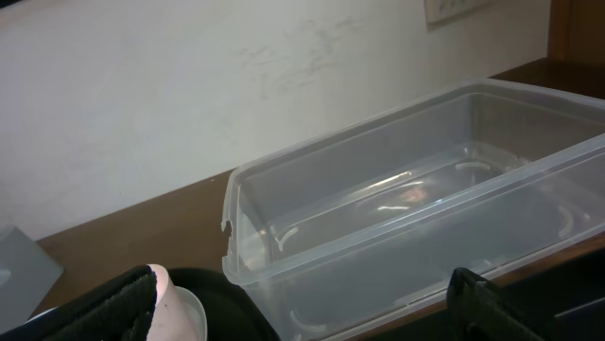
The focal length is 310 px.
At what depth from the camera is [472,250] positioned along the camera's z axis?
0.806 feet

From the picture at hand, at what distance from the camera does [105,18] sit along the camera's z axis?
0.499 meters

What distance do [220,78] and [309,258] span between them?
0.448 metres

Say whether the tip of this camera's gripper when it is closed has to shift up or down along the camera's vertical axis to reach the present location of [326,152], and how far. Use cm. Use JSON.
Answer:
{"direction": "up", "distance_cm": 5.5}

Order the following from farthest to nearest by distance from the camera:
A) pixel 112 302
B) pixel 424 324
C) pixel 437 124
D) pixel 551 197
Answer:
1. pixel 437 124
2. pixel 551 197
3. pixel 424 324
4. pixel 112 302

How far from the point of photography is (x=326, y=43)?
21.96 inches

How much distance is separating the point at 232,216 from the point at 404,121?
0.773 ft

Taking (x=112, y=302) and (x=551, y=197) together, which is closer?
(x=112, y=302)

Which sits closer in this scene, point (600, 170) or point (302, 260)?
point (302, 260)

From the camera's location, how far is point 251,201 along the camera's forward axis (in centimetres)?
36.0

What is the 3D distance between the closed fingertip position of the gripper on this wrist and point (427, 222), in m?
0.144

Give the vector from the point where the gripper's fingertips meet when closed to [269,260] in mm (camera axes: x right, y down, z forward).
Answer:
(-33, 65, 244)

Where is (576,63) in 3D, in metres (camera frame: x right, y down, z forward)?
(0.525, -0.200, 0.578)

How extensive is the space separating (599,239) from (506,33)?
49.3 centimetres

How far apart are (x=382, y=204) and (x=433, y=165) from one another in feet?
0.306

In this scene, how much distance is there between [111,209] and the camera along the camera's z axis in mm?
646

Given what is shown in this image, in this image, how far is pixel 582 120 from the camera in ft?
0.879

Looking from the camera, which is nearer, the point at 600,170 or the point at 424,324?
the point at 424,324

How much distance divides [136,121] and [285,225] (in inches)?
14.79

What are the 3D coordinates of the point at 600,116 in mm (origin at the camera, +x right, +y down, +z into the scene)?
(249, -44, 252)

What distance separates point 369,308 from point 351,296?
0.078 ft

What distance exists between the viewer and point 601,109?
9.77 inches

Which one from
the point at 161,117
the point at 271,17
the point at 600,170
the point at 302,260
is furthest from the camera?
the point at 161,117

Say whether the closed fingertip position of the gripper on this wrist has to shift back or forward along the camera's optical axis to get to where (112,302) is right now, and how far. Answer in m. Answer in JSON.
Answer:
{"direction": "back", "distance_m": 0.021}

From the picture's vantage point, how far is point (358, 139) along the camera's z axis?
1.222ft

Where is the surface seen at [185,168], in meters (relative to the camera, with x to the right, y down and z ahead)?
(-0.234, -0.003, 0.628)

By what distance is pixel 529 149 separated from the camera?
33.7 cm
